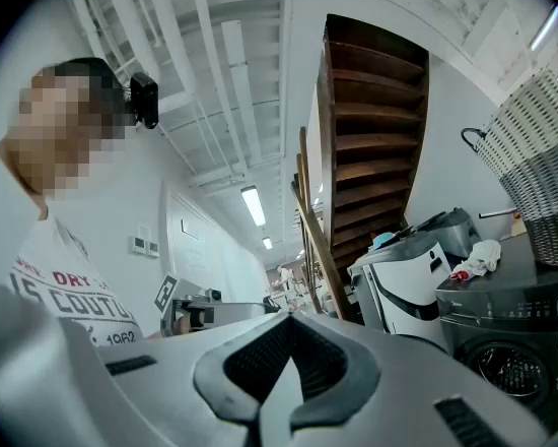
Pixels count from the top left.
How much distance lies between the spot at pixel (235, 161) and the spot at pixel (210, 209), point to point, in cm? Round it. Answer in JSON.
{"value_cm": 76}
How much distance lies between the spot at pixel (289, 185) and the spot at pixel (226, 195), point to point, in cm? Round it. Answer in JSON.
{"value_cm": 92}
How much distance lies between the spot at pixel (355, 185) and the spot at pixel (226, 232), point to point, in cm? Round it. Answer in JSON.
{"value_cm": 196}
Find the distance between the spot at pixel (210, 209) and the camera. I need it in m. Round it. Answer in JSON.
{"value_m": 1.98}
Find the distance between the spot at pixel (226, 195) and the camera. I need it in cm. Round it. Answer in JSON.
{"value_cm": 213}
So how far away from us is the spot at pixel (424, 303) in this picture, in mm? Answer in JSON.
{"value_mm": 559}
